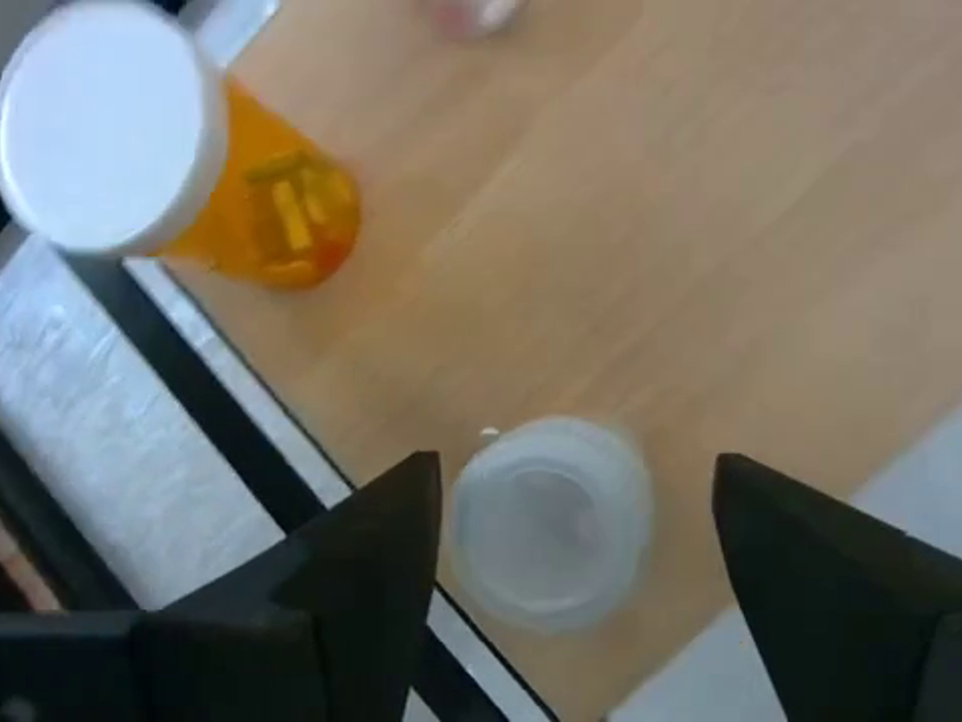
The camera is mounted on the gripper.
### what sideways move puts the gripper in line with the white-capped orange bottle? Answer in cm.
left 7.5

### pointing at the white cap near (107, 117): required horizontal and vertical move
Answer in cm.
left 8.4, up 5.8

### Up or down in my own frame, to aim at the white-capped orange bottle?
up

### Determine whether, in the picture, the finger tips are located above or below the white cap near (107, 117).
below

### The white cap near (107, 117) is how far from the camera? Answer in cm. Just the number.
11.5

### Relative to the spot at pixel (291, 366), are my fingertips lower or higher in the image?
lower

